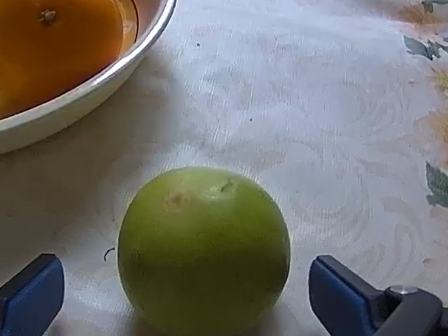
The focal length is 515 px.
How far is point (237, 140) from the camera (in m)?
0.21
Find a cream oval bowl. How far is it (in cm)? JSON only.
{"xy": [156, 16], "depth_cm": 21.2}
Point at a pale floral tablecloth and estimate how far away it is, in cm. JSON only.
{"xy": [313, 76], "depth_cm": 23.9}
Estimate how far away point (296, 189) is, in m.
0.20
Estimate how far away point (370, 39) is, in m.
0.26
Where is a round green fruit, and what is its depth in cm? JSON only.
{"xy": [203, 253], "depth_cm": 13.1}
